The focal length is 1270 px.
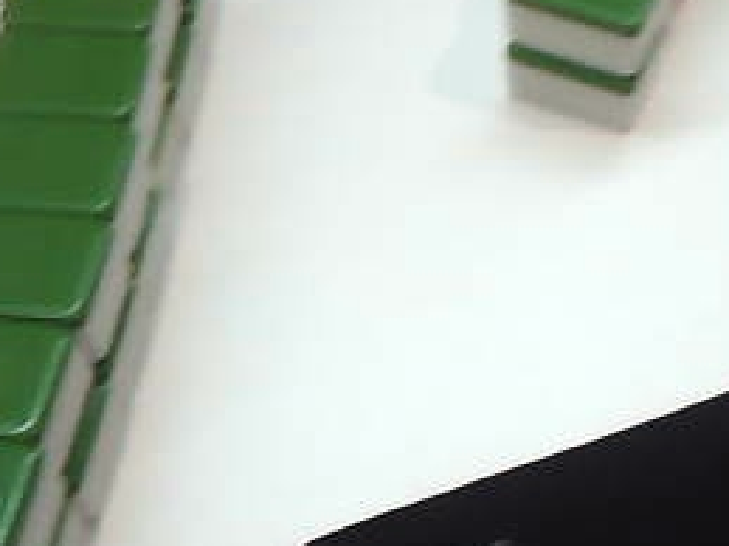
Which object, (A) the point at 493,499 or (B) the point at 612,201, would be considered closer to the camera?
(A) the point at 493,499

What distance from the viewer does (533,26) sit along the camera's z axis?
0.40 m

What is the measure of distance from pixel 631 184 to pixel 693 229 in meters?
0.03

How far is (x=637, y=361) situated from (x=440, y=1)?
16.1cm

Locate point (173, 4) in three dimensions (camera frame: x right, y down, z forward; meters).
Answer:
(-0.057, -0.081, 0.412)

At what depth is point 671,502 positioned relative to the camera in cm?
32.7

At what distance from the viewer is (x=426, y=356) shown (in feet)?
1.21

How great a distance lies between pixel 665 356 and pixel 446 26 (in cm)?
15.0

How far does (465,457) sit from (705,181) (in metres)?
0.12

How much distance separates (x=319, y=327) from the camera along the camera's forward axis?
37.7 centimetres

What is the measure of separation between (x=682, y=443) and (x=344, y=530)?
94mm

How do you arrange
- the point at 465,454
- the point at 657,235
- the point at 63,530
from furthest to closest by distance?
the point at 657,235, the point at 465,454, the point at 63,530

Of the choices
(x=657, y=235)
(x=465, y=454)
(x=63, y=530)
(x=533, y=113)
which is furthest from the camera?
(x=533, y=113)

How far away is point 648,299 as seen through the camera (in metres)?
0.37

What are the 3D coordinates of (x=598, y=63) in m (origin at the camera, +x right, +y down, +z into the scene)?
(0.072, -0.065, 0.394)

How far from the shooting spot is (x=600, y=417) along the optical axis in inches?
13.76

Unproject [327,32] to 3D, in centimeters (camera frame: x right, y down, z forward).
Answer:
(-1.2, -8.1, 44.9)

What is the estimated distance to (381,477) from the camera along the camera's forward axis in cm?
34.6

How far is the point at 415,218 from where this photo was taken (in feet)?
1.31

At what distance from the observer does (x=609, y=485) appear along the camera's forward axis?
332mm

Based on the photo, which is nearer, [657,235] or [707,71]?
[657,235]

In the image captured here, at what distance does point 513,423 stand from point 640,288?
6.0 centimetres
